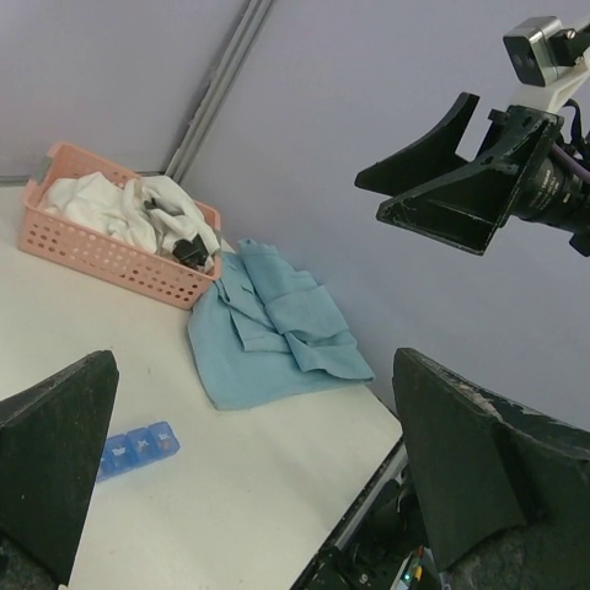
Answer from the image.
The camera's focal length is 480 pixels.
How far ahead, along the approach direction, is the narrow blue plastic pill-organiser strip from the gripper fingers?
around 119 mm

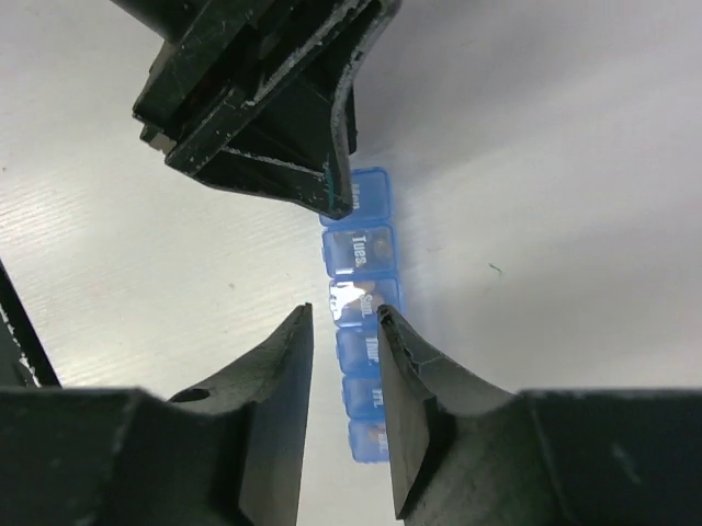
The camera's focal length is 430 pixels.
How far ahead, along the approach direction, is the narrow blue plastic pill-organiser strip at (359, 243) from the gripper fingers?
around 70 mm

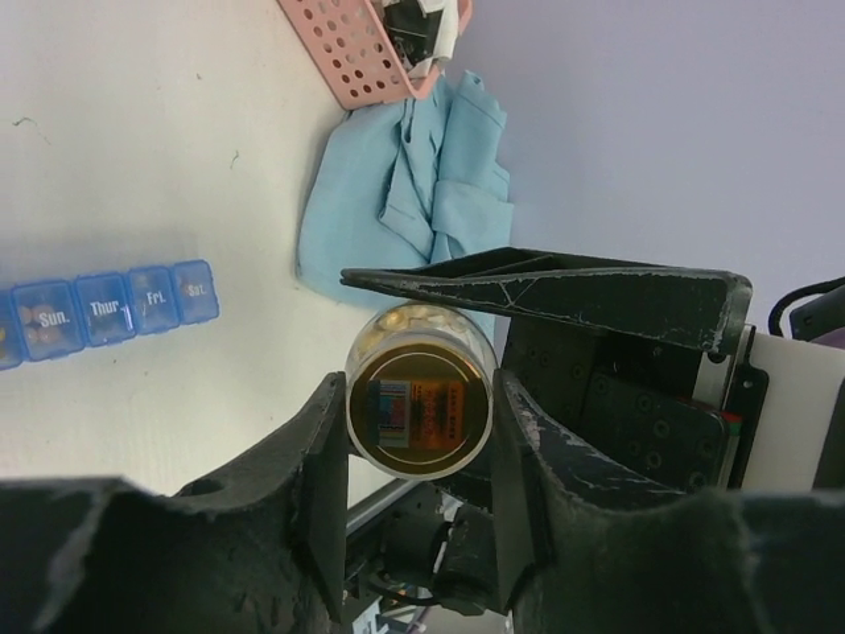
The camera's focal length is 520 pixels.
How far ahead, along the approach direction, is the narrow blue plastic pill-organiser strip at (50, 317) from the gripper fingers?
around 84 mm

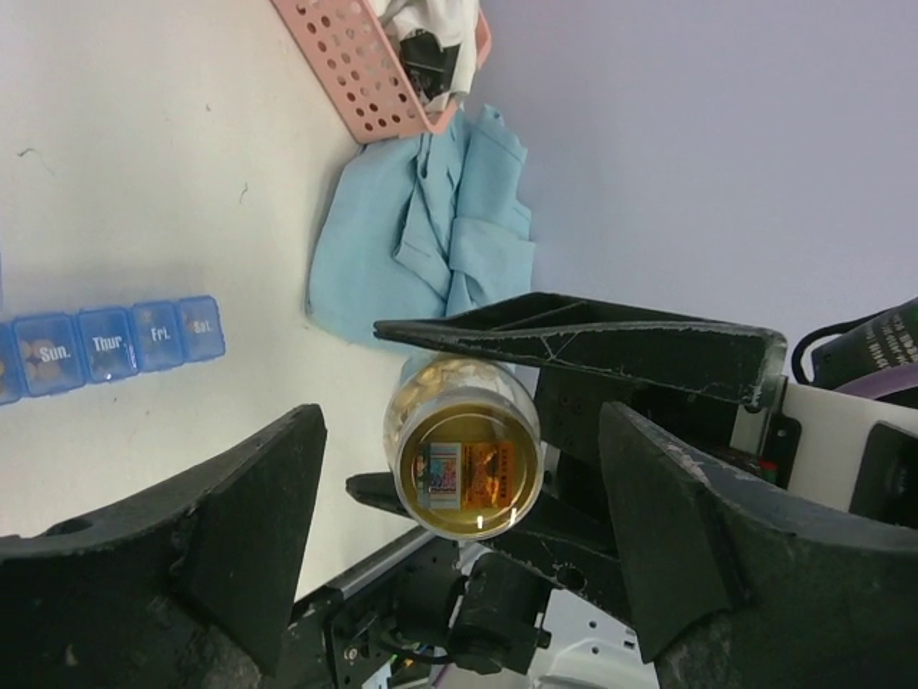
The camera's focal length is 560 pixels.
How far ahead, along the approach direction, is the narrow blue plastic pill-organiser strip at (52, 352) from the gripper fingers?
around 90 mm

